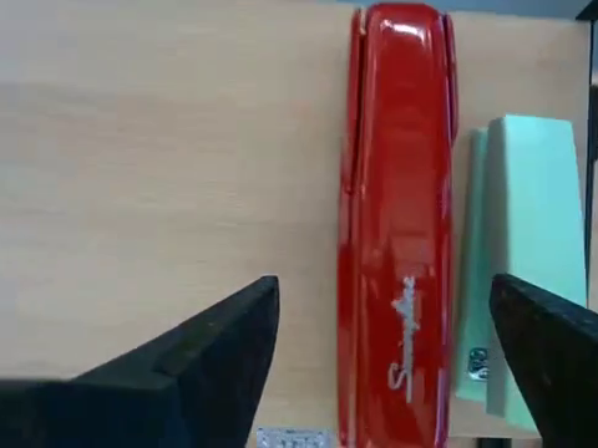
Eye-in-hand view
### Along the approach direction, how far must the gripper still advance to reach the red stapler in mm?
27 mm forward.

